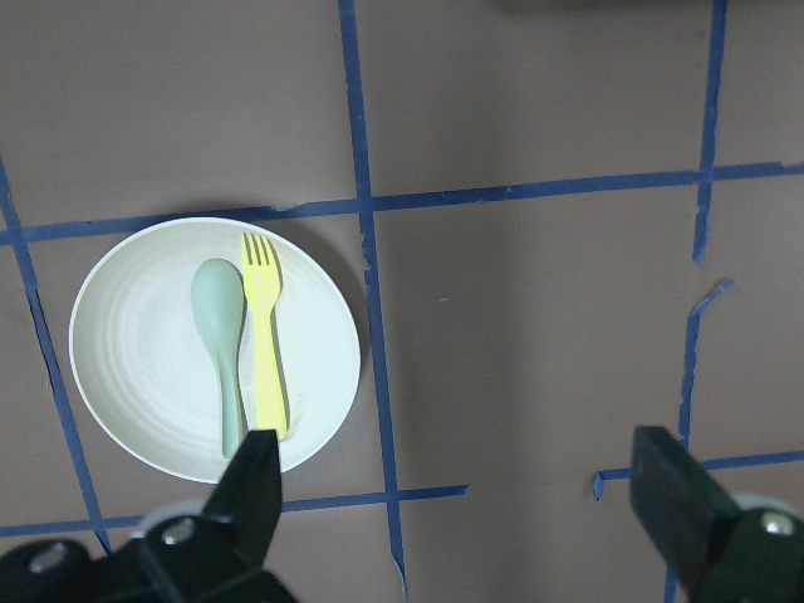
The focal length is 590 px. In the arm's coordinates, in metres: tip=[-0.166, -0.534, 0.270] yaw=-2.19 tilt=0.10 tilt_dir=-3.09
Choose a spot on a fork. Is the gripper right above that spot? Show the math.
Fork: at (266, 352)
Spot straight below the gripper: (412, 247)
Gap right in the image ≈ -0.107 m
Gap up in the image ≈ -0.072 m
Image right, in the arm's axes = (cos(yaw), sin(yaw)) = (cos(-2.19), sin(-2.19)) = (-0.580, -0.814)
Image up, in the arm's axes = (-sin(yaw), cos(yaw)) = (0.814, -0.580)
Move = gap right · image right + gap up · image up = -0.107 · (-0.580, -0.814) + (-0.072) · (0.814, -0.580) = (0.003, 0.129) m
New position = tip + move = (-0.166, -0.534) + (0.003, 0.129) = (-0.163, -0.405) m
Length of the move = √(0.003² + 0.129²) = 0.129 m
Lined up (within 0.02 m)? 0.129 ≥ 0.02, so no
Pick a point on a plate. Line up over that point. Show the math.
Plate: at (140, 376)
Spot straight below the gripper: (412, 247)
Gap right in the image ≈ -0.206 m
Gap up in the image ≈ -0.092 m
Image right, in the arm's axes = (cos(yaw), sin(yaw)) = (cos(-2.19), sin(-2.19)) = (-0.580, -0.814)
Image up, in the arm's axes = (-sin(yaw), cos(yaw)) = (0.814, -0.580)
Move = gap right · image right + gap up · image up = -0.206 · (-0.580, -0.814) + (-0.092) · (0.814, -0.580) = (0.045, 0.221) m
New position = tip + move = (-0.166, -0.534) + (0.045, 0.221) = (-0.121, -0.313) m
Length of the move = √(0.045² + 0.221²) = 0.226 m
Lined up already (within 0.02 m)? 0.226 ≥ 0.02, so no
